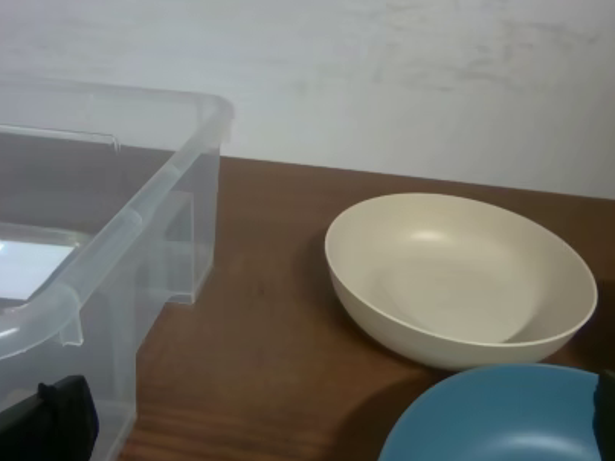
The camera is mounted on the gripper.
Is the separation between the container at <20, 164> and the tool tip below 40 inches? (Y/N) Y
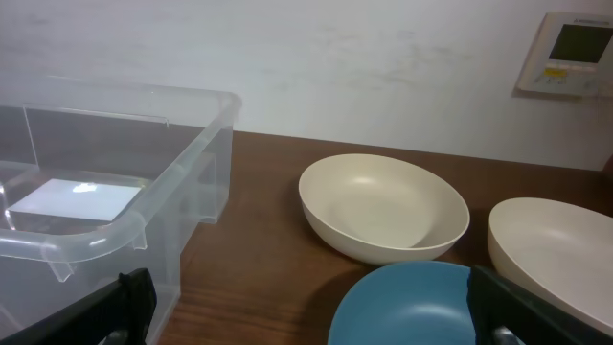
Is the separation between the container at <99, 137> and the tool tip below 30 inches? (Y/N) Y
